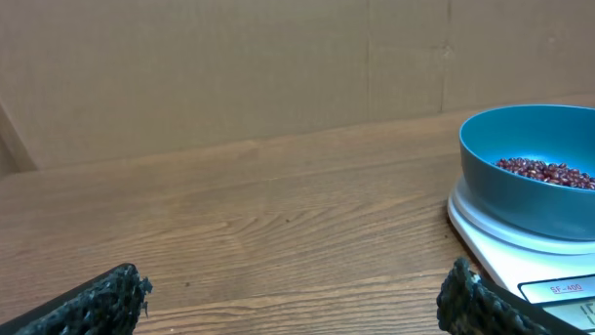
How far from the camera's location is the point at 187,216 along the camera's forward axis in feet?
1.384

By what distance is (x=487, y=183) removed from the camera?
10.71 inches

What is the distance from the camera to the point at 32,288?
342 mm

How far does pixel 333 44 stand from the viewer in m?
0.556

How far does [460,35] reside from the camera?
1.851 ft

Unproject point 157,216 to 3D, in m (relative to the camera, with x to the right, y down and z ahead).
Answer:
(-0.190, 0.066, 0.429)

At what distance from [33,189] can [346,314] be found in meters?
0.583

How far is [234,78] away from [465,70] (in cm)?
43.1

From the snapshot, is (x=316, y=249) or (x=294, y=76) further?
(x=294, y=76)

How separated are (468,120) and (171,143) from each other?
51.2 cm

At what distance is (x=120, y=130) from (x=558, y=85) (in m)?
0.855

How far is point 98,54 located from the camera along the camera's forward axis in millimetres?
532

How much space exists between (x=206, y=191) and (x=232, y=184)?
4.0 centimetres

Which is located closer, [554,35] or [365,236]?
[365,236]

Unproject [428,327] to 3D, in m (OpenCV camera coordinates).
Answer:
(0.104, 0.127, 0.249)

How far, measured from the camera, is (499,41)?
0.573 m

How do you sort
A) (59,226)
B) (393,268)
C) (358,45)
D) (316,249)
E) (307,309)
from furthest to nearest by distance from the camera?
(358,45) → (59,226) → (316,249) → (393,268) → (307,309)

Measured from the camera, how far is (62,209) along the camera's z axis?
477 millimetres

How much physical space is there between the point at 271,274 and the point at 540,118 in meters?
0.334

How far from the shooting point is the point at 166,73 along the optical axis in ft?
1.824

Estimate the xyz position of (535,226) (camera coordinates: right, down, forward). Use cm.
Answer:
(19.7, 4.9, 26.0)

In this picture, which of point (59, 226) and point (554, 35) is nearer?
point (59, 226)

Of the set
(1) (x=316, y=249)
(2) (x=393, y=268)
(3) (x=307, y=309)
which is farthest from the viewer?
(1) (x=316, y=249)
